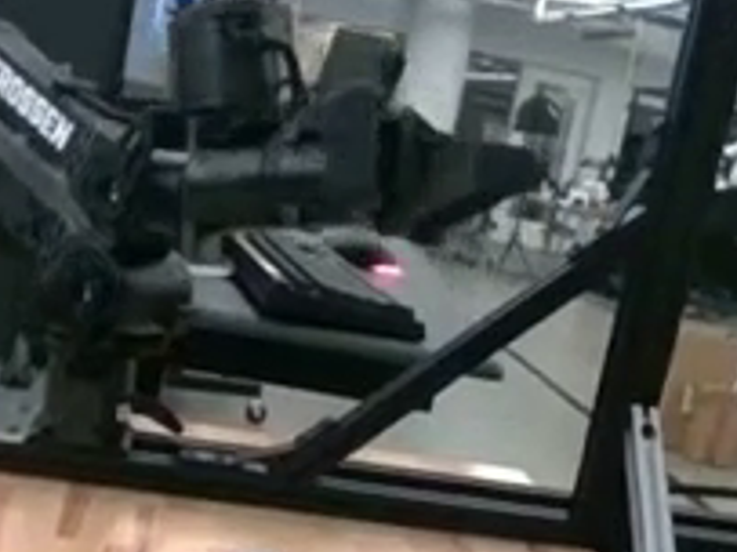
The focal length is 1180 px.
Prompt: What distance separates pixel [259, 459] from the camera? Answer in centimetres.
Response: 67.3

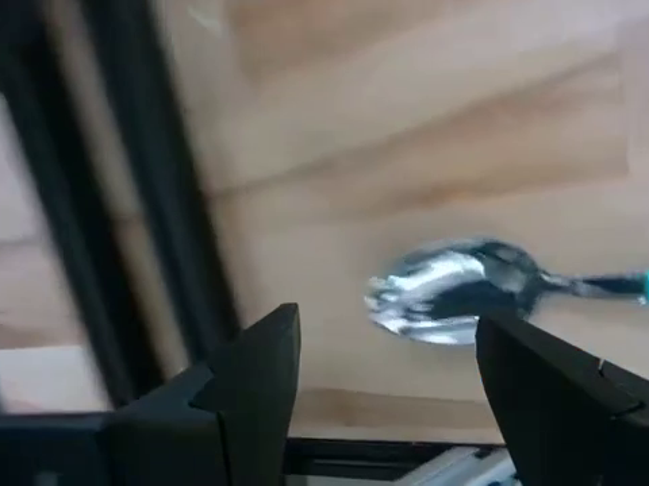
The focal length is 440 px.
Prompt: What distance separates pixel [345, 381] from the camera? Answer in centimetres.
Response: 19.2

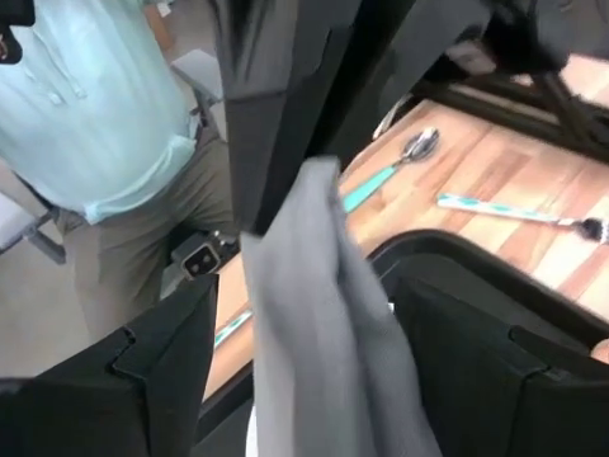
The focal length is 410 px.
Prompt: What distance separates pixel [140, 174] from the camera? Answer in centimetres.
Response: 83.0

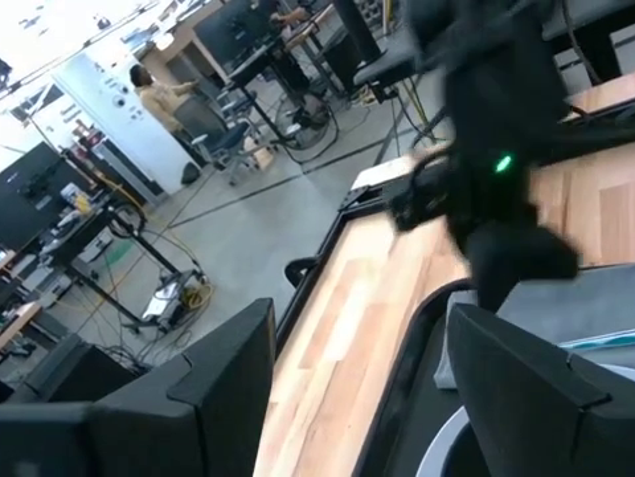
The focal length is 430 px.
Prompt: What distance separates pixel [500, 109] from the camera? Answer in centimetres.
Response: 22.9

